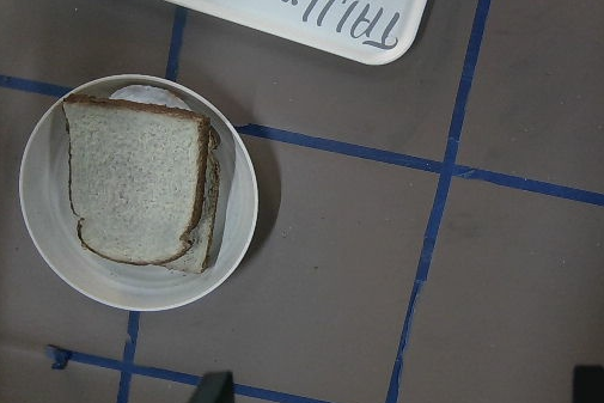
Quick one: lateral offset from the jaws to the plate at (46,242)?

left: 0.282m

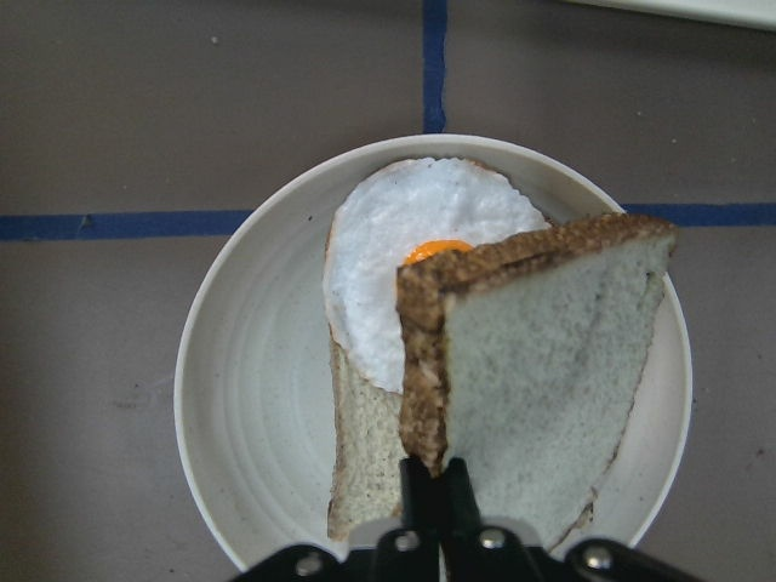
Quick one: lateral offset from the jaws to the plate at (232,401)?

left: 0.074m

